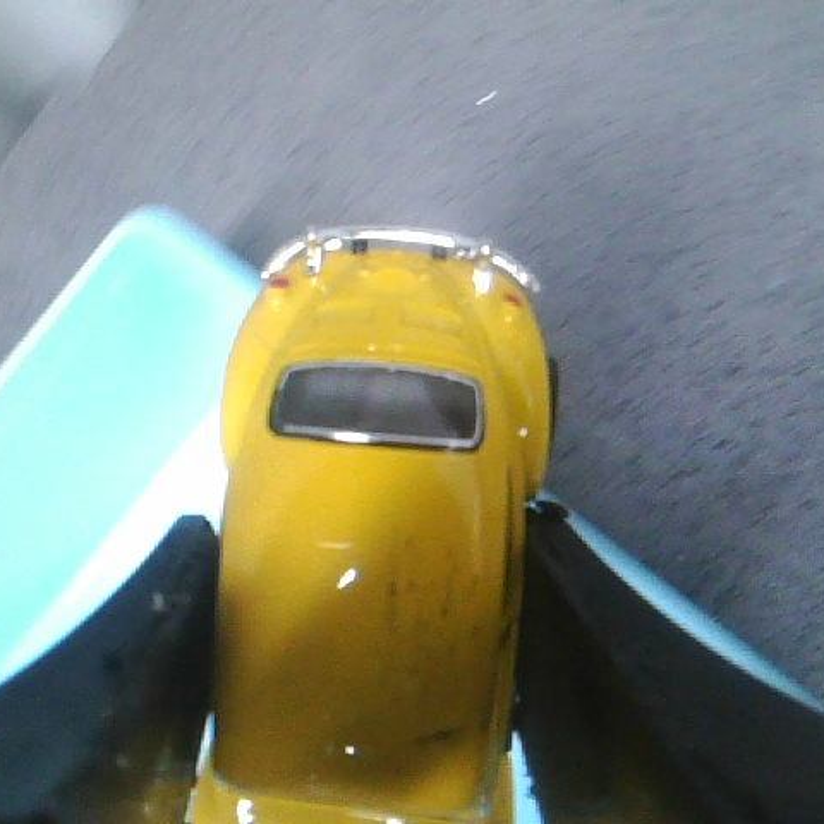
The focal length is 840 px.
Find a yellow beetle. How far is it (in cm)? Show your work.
Location: (388, 395)
Opposite edges: (224, 520), (522, 543)
Apparent span = √((522 − 224)² + (543 − 520)²) = 299 px
Real span ≈ 3.7 cm
Depth = focal length × real span / apparent span = 840 × 3.7 / 299 = 10.4 cm
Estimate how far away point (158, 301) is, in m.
0.269
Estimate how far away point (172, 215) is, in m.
0.383
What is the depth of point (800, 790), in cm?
5.3
